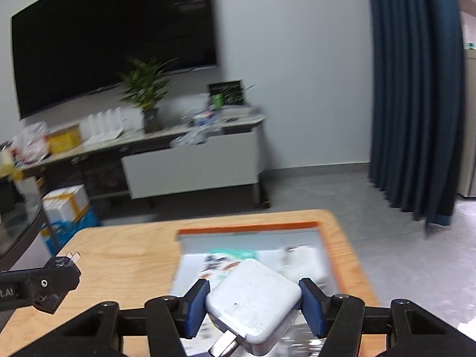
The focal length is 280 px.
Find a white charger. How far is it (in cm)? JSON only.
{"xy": [253, 302], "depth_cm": 11.9}
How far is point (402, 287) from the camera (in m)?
0.827
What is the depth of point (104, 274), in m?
0.421
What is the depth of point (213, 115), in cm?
130.8
